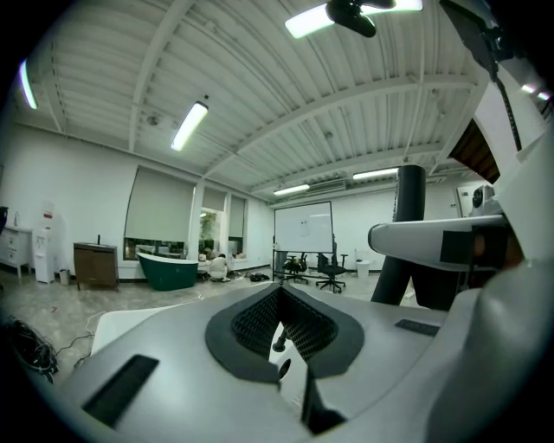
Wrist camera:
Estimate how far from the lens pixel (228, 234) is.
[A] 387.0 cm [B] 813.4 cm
[A] 387.0 cm
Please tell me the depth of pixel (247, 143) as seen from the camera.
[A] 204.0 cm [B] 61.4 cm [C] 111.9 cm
[A] 204.0 cm
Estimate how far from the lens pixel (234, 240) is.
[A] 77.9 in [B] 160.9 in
[B] 160.9 in
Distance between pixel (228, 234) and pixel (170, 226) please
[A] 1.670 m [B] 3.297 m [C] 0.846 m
[A] 1.670 m
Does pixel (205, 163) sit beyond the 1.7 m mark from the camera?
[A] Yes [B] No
[A] Yes
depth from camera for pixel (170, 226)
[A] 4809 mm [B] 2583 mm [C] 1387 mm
[B] 2583 mm
